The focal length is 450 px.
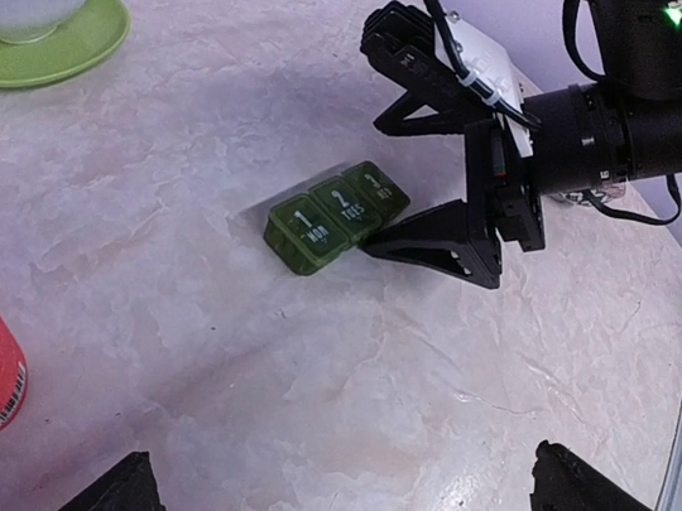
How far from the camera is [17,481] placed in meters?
0.131

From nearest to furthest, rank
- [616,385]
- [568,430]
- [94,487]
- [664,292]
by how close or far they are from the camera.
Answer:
[94,487]
[568,430]
[616,385]
[664,292]

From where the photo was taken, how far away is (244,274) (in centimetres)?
22.9

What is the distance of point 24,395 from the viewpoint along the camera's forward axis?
0.148 meters

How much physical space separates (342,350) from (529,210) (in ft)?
0.385

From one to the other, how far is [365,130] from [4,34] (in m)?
0.283

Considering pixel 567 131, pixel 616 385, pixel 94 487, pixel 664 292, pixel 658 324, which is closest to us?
pixel 94 487

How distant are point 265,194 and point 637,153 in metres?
0.208

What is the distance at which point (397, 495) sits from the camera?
0.637ft

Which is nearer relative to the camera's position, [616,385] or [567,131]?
[567,131]

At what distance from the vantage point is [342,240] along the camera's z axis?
241 mm

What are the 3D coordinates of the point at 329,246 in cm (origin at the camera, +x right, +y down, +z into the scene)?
(-0.6, -0.5, 23.5)

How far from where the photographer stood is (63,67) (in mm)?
249

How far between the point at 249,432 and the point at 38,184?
0.568ft

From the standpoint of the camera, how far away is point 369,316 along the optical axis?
0.246m

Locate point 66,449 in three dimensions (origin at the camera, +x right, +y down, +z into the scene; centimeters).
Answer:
(-11.4, 8.0, 14.8)

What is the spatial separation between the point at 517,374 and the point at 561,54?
0.571 meters

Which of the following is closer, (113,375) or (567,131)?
(113,375)

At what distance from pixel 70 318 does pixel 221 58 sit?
23.7 cm

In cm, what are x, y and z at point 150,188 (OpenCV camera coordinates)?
(-10.7, -3.8, 23.4)

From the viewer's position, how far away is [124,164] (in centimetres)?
23.5

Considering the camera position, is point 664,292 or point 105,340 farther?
point 664,292

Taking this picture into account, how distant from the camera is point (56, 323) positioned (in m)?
0.174
